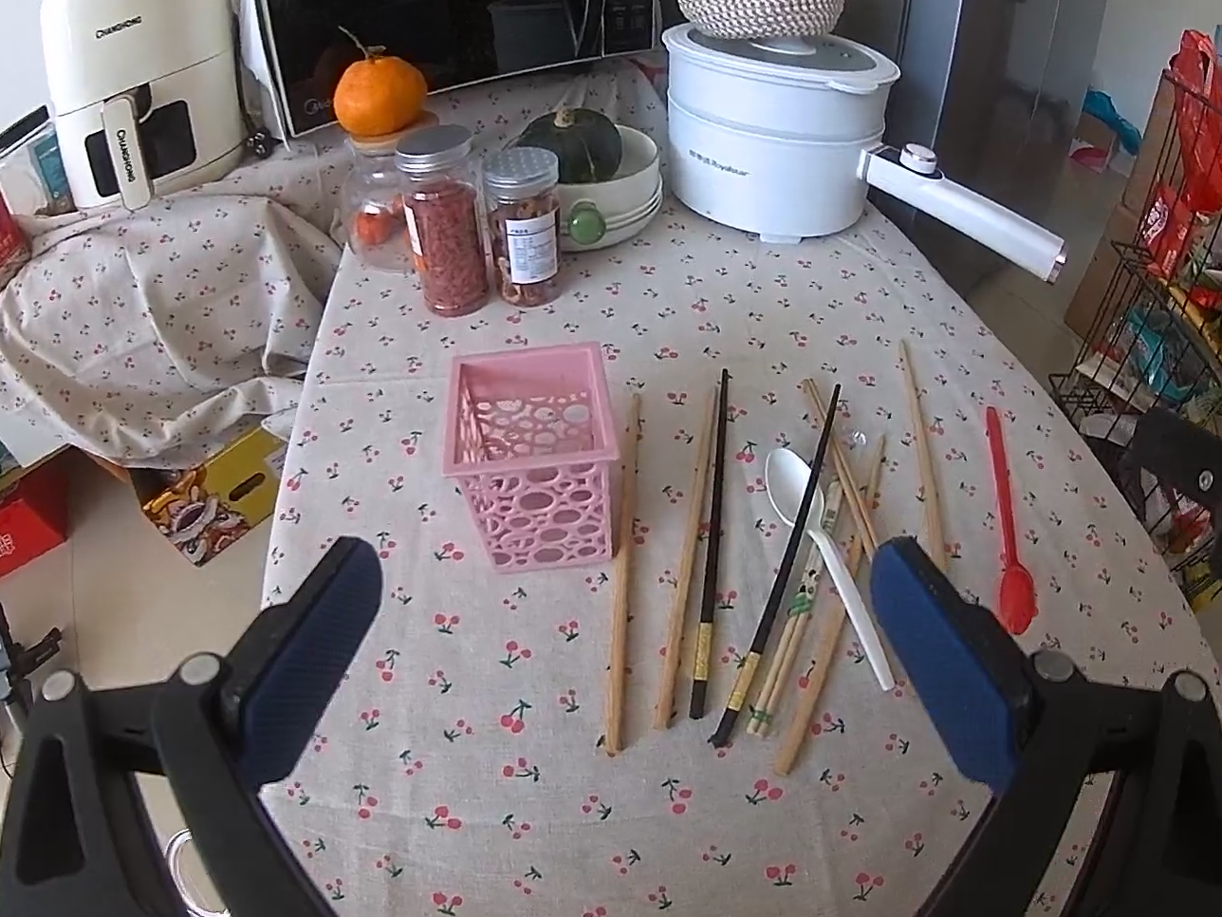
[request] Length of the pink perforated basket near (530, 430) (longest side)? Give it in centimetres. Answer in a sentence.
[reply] At its longest, the pink perforated basket near (530, 430) measures roughly 11.8 centimetres.
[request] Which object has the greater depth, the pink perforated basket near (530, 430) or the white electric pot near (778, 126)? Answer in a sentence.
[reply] Comparing the white electric pot near (778, 126) and the pink perforated basket near (530, 430), the more distant object is the white electric pot.
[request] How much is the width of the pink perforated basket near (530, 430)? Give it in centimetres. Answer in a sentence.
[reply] The estimated width of the pink perforated basket near (530, 430) is 7.5 centimetres.
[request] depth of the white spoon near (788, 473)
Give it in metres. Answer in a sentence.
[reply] The camera sees the white spoon near (788, 473) at a depth of 0.358 metres.
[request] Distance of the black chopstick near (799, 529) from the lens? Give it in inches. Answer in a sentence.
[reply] The range from the camera to the black chopstick near (799, 529) is 12.4 inches.
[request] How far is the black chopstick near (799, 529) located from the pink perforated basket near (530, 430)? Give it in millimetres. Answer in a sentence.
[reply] The distance separating the black chopstick near (799, 529) and the pink perforated basket near (530, 430) is roughly 163 millimetres.
